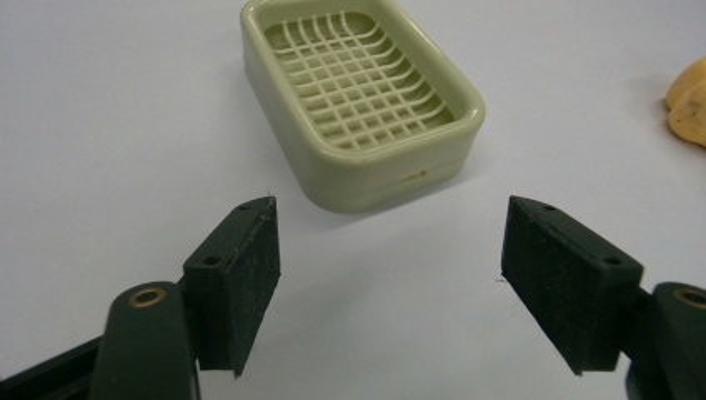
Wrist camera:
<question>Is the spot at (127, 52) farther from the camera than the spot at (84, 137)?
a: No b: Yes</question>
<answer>b</answer>
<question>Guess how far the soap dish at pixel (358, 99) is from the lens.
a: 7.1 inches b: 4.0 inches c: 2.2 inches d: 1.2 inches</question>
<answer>a</answer>
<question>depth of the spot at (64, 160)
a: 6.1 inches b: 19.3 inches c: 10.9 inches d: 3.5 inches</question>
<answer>a</answer>
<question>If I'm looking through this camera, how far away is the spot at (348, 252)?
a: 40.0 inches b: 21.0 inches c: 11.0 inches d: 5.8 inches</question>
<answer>d</answer>
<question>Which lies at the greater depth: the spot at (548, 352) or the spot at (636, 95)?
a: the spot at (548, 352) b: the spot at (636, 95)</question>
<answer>b</answer>
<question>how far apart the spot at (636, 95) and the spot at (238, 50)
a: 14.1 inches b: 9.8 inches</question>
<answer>b</answer>
